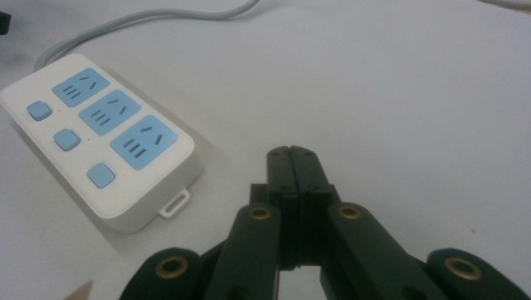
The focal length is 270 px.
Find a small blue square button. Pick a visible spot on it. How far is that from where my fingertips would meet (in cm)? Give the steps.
Where the fingertips would meet: pixel (286, 165), depth ≈ 11.2 cm
Small blue square button: pixel (67, 139), depth ≈ 17.7 cm
Ahead = object depth - fingertip depth = 17.7 - 11.2 = 6.5 cm
Right of the fingertips ≈ -13.8 cm
Down from the fingertips ≈ -1.3 cm
Total distance = √(ahead² + right² + down²) = √(6.5² + (-13.8)² + (-1.3)²) = 15.3 cm
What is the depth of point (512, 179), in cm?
18.4
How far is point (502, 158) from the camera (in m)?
0.193
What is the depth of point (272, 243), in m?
0.061
